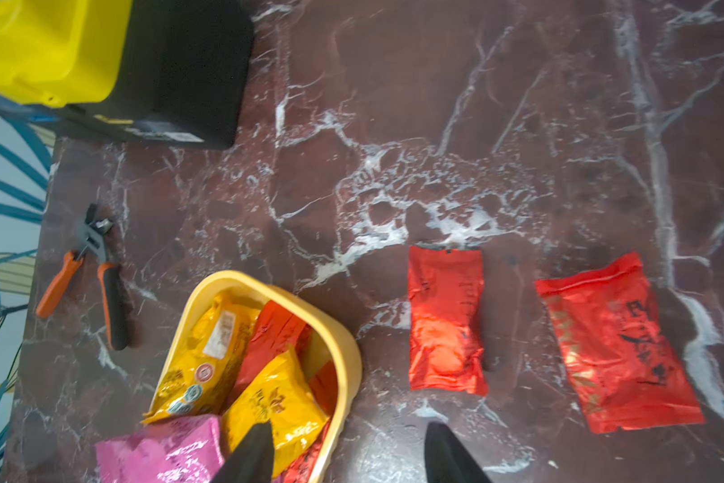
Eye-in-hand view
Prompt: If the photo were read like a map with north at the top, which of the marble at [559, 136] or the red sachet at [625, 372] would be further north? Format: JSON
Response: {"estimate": "the marble"}

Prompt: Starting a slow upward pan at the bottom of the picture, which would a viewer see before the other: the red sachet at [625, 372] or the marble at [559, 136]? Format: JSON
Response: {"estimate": "the red sachet"}

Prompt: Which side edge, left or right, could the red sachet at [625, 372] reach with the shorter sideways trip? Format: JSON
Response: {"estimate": "right"}

